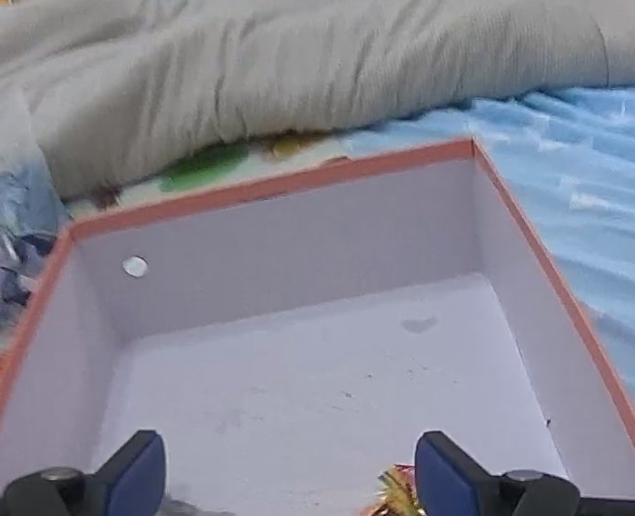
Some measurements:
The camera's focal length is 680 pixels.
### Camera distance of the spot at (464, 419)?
Roughly 40.9 cm.

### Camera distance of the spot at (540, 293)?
Roughly 36.4 cm.

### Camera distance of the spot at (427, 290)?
Roughly 51.8 cm.

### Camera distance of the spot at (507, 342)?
Roughly 45.4 cm.

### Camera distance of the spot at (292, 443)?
Roughly 42.1 cm.

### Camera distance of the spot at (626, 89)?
Roughly 72.4 cm.

